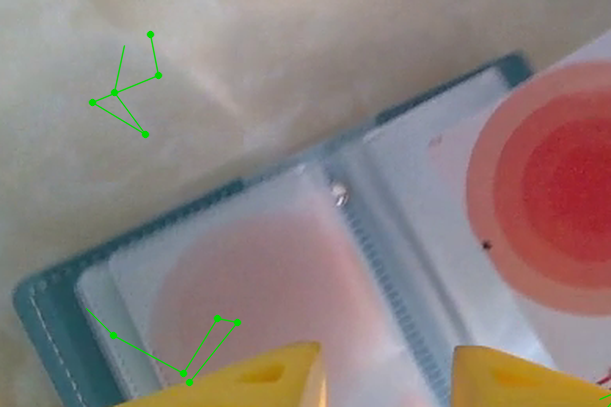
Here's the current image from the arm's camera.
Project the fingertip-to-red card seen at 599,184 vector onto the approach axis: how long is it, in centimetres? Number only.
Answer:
4.4
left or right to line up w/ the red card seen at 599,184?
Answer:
right
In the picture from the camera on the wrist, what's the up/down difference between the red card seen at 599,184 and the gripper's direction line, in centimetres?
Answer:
up: 0.8
